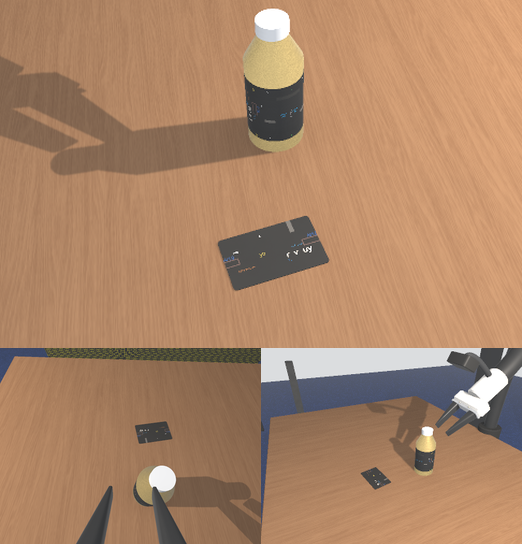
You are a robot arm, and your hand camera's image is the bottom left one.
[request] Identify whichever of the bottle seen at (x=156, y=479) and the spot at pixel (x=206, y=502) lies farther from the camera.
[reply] spot at pixel (x=206, y=502)
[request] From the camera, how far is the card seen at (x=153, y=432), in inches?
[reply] 13.7
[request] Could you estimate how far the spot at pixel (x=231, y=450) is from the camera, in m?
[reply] 0.338
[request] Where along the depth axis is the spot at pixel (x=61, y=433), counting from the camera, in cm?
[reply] 33.6
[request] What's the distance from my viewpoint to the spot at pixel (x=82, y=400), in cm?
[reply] 38.3
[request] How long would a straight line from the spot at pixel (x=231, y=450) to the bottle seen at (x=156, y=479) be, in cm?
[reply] 28.3
